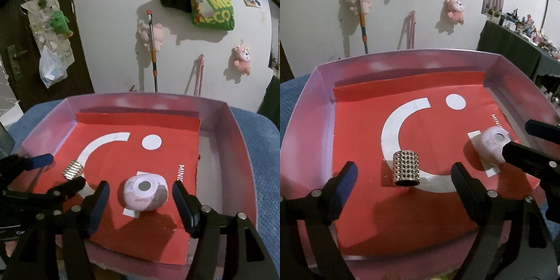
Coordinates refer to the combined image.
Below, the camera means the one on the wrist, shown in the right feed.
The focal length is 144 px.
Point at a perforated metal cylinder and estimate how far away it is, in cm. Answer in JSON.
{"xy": [406, 171], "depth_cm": 12.0}
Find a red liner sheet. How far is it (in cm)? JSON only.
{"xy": [362, 140], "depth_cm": 16.8}
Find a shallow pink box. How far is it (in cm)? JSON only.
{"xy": [294, 125], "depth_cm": 10.3}
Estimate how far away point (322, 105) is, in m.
0.167
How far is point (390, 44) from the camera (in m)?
1.053
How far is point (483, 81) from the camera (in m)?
0.230
